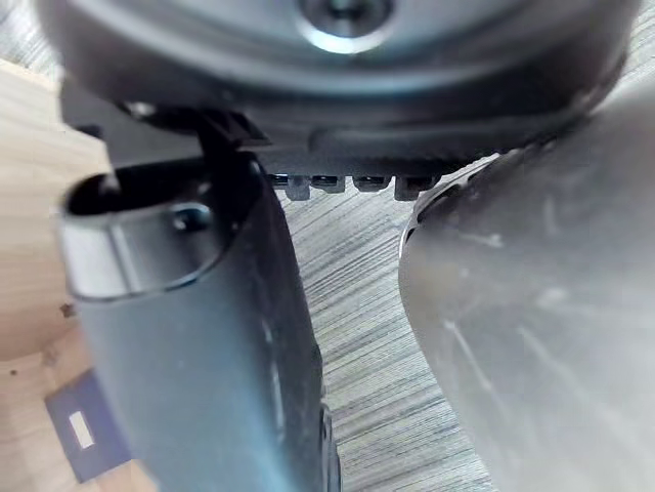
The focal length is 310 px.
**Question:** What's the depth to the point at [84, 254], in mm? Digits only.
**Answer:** 40

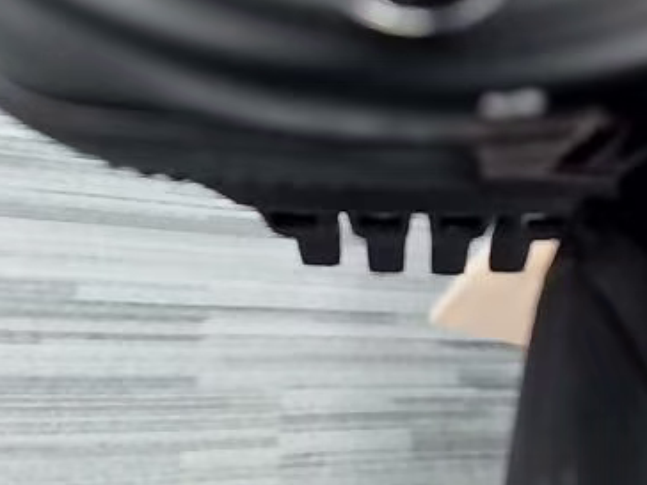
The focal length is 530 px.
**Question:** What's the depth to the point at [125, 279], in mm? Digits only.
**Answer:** 667

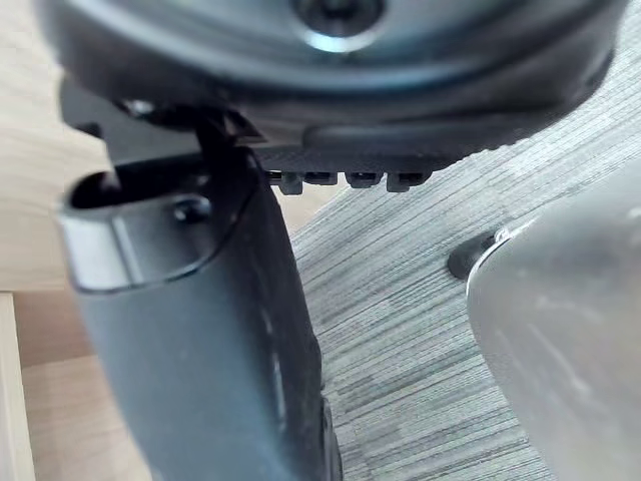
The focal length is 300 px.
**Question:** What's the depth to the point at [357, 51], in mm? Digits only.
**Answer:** 44

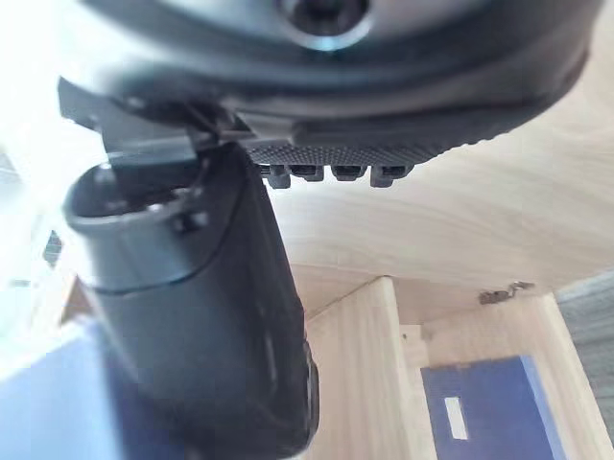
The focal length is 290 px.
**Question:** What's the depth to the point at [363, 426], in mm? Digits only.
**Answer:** 418

